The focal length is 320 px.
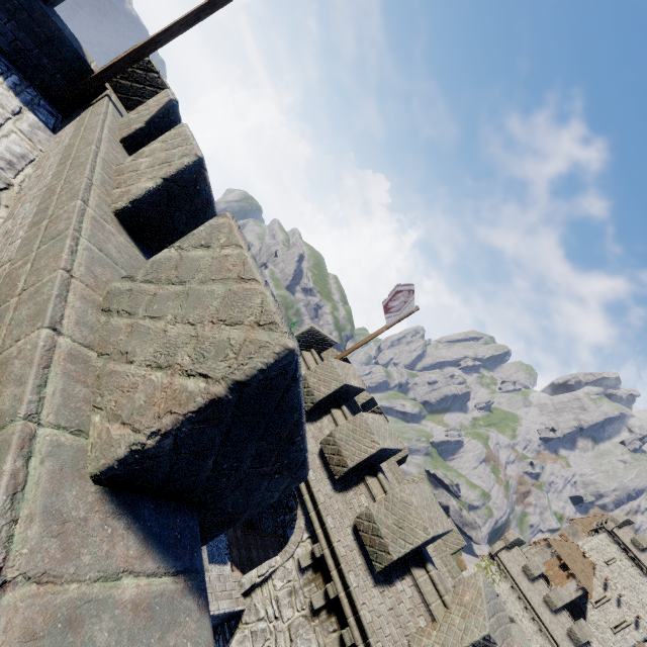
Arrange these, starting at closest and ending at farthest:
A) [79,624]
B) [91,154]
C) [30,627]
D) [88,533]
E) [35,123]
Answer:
[30,627]
[79,624]
[88,533]
[91,154]
[35,123]

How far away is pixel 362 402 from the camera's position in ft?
63.4

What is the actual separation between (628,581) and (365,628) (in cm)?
5970

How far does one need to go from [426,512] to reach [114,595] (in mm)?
9377

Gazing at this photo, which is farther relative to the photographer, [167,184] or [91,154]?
[91,154]

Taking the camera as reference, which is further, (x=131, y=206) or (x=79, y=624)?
(x=131, y=206)

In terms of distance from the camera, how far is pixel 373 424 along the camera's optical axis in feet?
34.7

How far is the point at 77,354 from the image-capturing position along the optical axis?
1611 mm

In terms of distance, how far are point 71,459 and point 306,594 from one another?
10.8 metres

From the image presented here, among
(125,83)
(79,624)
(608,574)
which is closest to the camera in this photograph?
(79,624)

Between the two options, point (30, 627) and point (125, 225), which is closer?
point (30, 627)

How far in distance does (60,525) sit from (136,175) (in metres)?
3.27

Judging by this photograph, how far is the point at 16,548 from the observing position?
96cm

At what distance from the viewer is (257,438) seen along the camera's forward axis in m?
1.56

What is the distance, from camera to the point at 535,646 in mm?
35125

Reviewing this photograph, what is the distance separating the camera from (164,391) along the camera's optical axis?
1.38 meters

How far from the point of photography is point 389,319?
13594 mm

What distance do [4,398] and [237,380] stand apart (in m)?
0.94

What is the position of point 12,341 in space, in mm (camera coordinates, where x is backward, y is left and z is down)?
(-1565, 1504, 86)

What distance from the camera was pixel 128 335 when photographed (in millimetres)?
1728

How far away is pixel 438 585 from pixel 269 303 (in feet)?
32.1

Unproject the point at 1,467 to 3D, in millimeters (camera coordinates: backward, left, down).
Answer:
(-1063, 1058, 474)

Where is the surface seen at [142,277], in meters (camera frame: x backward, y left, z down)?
(-2.03, 1.14, -0.29)
